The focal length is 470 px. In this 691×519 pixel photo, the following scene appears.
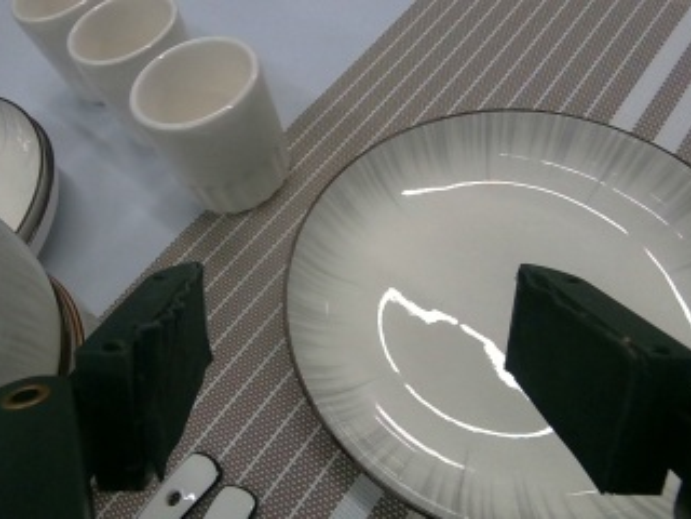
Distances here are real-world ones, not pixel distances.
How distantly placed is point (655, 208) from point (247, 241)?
0.190m

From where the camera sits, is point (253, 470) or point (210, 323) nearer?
point (253, 470)

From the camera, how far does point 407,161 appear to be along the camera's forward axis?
0.234 metres

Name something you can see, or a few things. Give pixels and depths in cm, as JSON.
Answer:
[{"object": "plate", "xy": [530, 217], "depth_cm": 22.9}]

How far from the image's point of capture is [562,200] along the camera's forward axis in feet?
0.748

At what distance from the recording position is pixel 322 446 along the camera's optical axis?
0.195 metres

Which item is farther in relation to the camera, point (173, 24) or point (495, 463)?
point (173, 24)

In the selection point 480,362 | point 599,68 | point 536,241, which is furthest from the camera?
point 599,68

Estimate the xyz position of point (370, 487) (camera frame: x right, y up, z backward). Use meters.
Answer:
(0.010, -0.090, -0.185)

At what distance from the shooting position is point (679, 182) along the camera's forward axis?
0.204 metres

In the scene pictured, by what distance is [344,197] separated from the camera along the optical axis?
0.733 ft

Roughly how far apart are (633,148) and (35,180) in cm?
30.9

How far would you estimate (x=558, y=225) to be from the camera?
0.226 meters

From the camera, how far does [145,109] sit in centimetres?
21.4

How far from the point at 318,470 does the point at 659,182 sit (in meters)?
0.189

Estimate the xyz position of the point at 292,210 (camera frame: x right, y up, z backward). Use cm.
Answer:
(-2.9, 2.6, -25.4)

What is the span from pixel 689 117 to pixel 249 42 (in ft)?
0.891

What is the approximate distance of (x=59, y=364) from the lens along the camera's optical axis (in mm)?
137
